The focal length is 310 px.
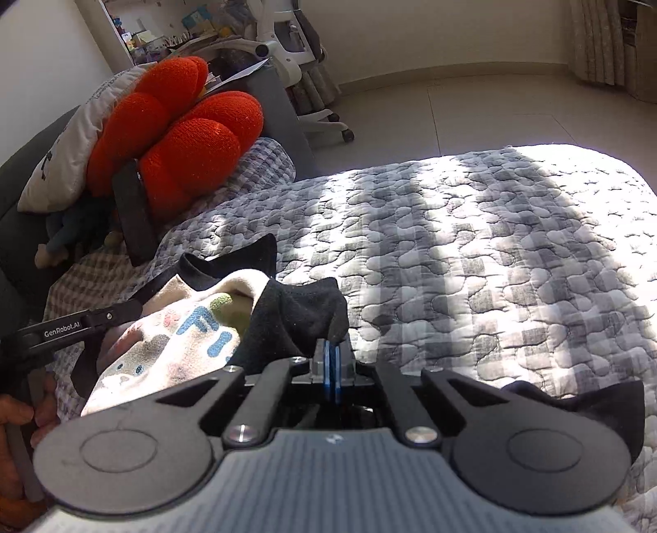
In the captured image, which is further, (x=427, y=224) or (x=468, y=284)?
(x=427, y=224)

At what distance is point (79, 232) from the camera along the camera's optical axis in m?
0.527

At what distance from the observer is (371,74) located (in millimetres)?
1722

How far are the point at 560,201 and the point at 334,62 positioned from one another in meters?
2.015

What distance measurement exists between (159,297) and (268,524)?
27.0cm

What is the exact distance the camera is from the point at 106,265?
1.515 ft

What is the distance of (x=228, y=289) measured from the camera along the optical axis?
0.195 metres

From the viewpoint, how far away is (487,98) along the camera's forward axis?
1244mm

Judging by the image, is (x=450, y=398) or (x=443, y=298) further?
(x=443, y=298)

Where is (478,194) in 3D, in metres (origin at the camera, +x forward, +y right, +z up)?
(0.246, 0.132, 0.071)

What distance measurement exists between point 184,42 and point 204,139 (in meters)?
0.932

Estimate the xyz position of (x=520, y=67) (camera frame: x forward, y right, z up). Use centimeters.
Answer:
(133.7, 121.2, 132.0)

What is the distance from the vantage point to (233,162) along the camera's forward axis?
0.453 metres

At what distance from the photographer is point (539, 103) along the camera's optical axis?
1.079 metres

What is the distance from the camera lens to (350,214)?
0.949 ft

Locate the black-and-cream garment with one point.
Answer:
(184, 328)

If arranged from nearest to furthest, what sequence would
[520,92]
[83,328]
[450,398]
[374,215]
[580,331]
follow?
1. [450,398]
2. [580,331]
3. [83,328]
4. [374,215]
5. [520,92]

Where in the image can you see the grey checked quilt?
(472, 245)

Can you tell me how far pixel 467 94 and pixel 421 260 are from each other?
1.614 meters
